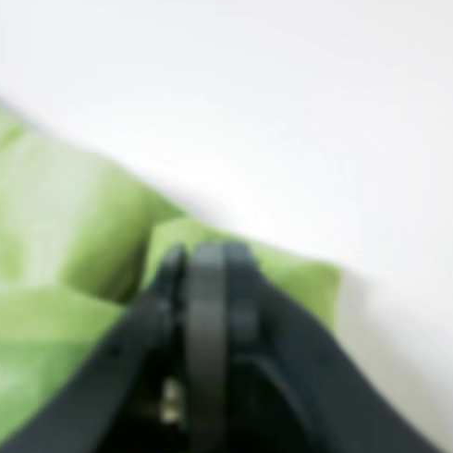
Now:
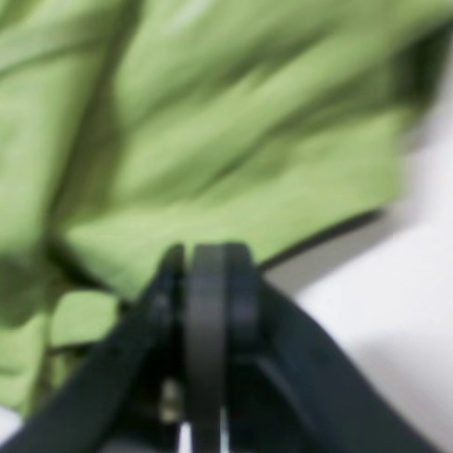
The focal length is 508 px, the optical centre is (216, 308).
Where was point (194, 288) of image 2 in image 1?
on the gripper
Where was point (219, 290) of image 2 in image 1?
on the gripper
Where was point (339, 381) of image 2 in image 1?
on the gripper
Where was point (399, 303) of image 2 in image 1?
out of view
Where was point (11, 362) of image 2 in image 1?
out of view
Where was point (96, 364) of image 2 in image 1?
on the gripper
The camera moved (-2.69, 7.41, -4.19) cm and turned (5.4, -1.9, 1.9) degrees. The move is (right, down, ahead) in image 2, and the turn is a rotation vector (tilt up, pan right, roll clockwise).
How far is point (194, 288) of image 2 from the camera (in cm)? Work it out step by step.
Match in image 1: it moves with the camera, so can't triangulate
Depth by eye ≈ 9.2 cm
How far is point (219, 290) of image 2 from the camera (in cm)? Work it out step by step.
Match in image 1: it moves with the camera, so can't triangulate
Depth by eye ≈ 9.2 cm
